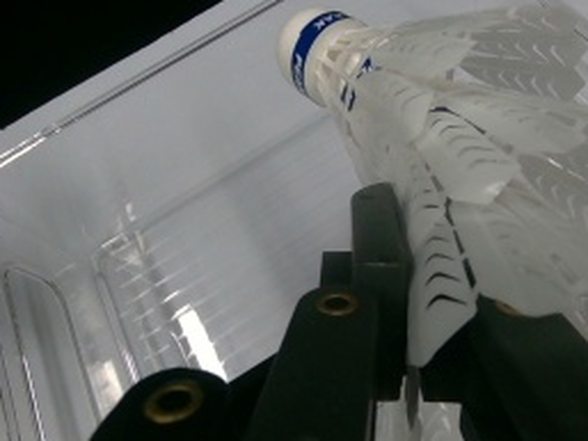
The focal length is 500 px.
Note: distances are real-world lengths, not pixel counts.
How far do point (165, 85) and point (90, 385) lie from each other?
0.583 feet

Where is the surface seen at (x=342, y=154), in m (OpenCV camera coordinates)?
(0.026, -0.035, 0.258)

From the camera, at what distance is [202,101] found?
305 millimetres

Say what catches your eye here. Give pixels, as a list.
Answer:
- clear bin [24, 238]
- shuttlecock [470, 135]

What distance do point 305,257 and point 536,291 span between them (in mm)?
170

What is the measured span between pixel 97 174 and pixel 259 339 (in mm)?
147

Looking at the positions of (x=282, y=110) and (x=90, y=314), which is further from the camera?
(x=282, y=110)

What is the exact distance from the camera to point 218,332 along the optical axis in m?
0.235

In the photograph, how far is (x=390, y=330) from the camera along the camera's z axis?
7.8 cm

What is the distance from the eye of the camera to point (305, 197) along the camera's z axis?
25.3 centimetres

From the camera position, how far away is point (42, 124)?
13.31 inches

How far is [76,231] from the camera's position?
28.8 cm

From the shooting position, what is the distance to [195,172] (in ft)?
0.927

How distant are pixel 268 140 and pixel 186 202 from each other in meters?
0.055

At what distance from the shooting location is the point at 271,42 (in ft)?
1.020

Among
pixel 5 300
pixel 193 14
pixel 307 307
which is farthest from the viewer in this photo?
pixel 193 14

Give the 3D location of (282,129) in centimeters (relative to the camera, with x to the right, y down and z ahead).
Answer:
(-0.5, -5.1, 27.7)

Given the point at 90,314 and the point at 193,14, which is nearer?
the point at 90,314
